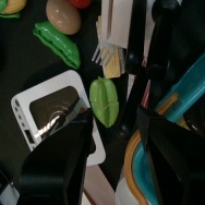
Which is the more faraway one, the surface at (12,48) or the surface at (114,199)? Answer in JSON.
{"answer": "surface at (114,199)"}
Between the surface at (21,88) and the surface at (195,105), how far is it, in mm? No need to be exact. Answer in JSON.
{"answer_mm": 330}
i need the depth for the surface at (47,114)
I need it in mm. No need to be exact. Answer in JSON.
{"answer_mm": 331}
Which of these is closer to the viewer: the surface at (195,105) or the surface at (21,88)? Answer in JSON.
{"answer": "surface at (195,105)"}
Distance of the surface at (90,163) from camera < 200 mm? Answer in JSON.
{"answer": false}
